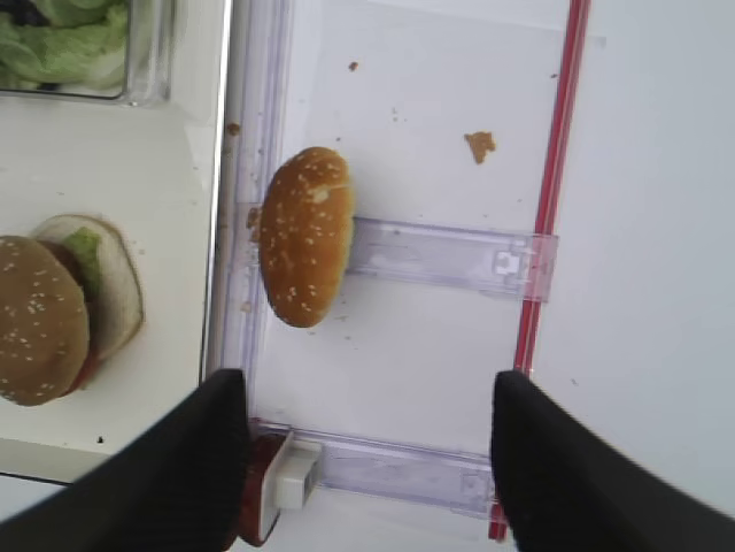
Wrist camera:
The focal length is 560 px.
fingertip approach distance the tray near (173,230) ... 0.23 m
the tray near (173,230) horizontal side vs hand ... Left
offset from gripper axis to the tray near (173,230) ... Left: 0.12 m; down: 0.04 m
